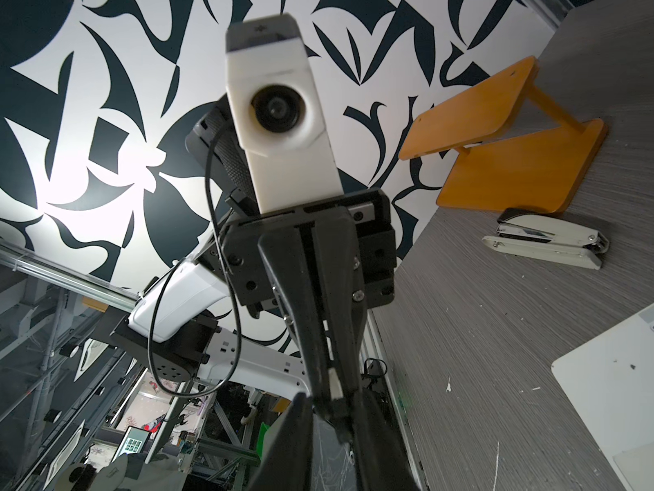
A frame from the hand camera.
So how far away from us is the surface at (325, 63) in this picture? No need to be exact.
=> The depth is 578 millimetres.
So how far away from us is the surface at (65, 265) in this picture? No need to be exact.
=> The depth is 705 millimetres.
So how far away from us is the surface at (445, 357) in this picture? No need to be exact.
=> The depth is 441 millimetres.
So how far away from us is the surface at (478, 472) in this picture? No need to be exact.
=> The depth is 323 millimetres.
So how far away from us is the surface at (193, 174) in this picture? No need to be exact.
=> The depth is 642 millimetres.
